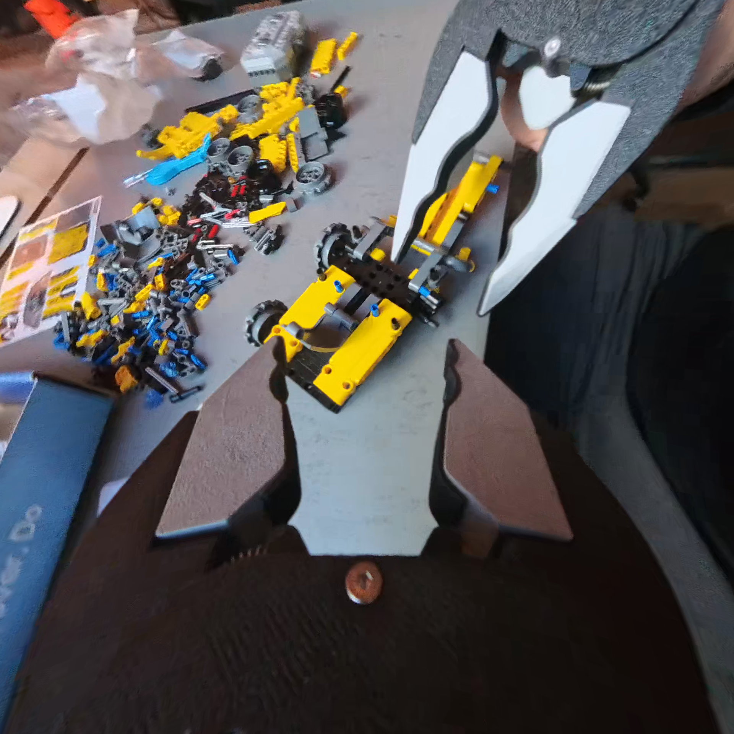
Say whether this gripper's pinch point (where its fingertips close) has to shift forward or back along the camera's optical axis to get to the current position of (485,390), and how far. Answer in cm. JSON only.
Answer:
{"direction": "back", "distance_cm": 5.4}

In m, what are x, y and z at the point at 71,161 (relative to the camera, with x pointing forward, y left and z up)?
(0.450, 0.432, 0.301)

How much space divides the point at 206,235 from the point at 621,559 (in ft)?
1.231

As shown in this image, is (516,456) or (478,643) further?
(516,456)

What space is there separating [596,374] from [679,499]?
0.107 metres

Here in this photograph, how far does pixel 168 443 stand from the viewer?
0.079 m

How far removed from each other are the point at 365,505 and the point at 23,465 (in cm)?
22.1

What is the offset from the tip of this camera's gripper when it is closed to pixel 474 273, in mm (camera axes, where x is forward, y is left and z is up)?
(82, -82, 56)

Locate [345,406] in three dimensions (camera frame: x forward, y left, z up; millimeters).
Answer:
(219, 15, -28)

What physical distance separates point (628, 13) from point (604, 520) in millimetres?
175

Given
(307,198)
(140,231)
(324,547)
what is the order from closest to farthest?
(324,547), (307,198), (140,231)

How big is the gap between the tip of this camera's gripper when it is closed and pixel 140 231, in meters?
0.326

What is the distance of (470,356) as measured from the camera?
0.377ft

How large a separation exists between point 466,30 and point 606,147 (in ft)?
0.276

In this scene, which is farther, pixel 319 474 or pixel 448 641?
pixel 319 474

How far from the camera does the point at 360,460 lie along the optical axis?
0.203 m

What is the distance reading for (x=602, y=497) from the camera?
0.067m

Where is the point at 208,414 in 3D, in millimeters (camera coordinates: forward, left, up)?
(88, 45, -14)

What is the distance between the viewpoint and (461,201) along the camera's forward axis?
226 millimetres

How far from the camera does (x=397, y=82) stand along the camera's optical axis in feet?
1.125

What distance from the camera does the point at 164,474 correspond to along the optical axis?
0.234 feet

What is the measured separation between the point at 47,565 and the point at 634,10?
421 millimetres

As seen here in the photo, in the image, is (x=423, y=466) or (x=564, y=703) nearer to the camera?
(x=564, y=703)

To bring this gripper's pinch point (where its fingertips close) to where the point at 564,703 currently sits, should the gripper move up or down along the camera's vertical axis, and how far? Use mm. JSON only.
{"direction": "down", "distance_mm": 57}

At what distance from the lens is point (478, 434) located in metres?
0.082

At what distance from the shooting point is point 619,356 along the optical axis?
0.274 m

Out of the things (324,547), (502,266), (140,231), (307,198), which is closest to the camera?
(502,266)
